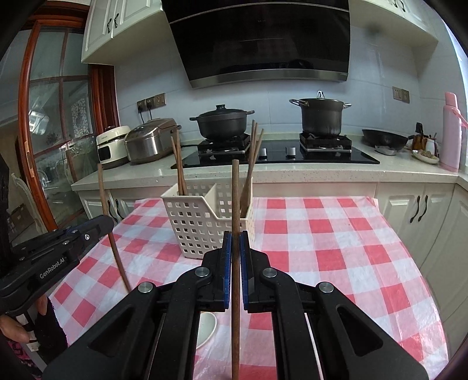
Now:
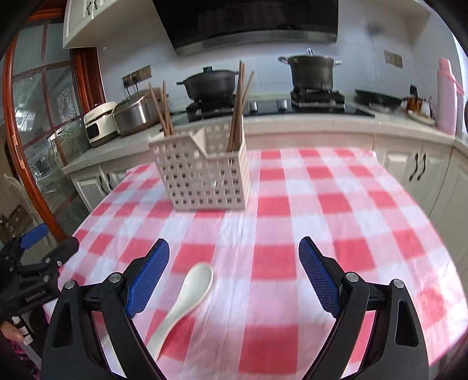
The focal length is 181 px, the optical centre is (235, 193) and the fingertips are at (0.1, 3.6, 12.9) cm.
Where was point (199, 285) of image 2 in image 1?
[204, 329]
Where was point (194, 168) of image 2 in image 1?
[204, 226]
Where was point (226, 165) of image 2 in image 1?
[234, 228]
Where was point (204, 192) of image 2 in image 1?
[212, 246]
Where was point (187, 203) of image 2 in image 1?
[195, 253]
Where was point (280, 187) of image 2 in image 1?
[282, 241]
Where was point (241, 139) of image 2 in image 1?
[249, 200]
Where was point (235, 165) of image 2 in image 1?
[242, 228]
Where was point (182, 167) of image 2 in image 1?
[193, 223]
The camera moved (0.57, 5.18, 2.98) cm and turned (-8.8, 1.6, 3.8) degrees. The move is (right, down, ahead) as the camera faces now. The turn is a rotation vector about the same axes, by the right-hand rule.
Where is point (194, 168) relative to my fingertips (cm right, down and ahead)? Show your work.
Same point in image 1: (204, 226)
Lens distortion: small
Without the rotation = (204, 226) rotated by (8.8, -1.6, -3.8) degrees = (201, 200)
Shift in y = 200 - 168 = 32 px
Pixels from centre = 200 - 193 = 7 px
Depth = (focal length * move down - pixels from centre * move ahead) / shift = (181 * 5.18 - 7 * 2.98) / 32 = (937.58 - 20.86) / 32 = 916.72 / 32 = 28.6 cm
Right of the camera: about -6.7 cm
Down from the camera: about -4.0 cm
Offset = (right, down, depth) - fingertips = (-6.7, -4.0, 28.6) - (0.1, 3.6, 12.9) = (-6.8, -7.6, 15.7) cm
Between the fingers? no
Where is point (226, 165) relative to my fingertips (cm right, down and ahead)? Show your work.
Same point in image 1: (234, 228)
Lens distortion: small
Without the rotation = (234, 228) rotated by (8.8, -1.6, -3.8) degrees = (230, 200)
Shift in y = 200 - 165 = 35 px
Pixels from centre = 200 - 193 = 7 px
Depth = (focal length * move down - pixels from centre * move ahead) / shift = (181 * 5.18 - 7 * 2.98) / 35 = (937.58 - 20.86) / 35 = 916.72 / 35 = 26.2 cm
Right of the camera = (x - centre x) * depth / focal length = (226 - 235) * 26.2 / 181 = -1.3 cm
Down from the camera = (y - centre y) * depth / focal length = (165 - 193) * 26.2 / 181 = -4.1 cm
Offset = (right, down, depth) - fingertips = (-1.3, -4.1, 26.2) - (0.1, 3.6, 12.9) = (-1.4, -7.7, 13.3) cm
Between the fingers? no
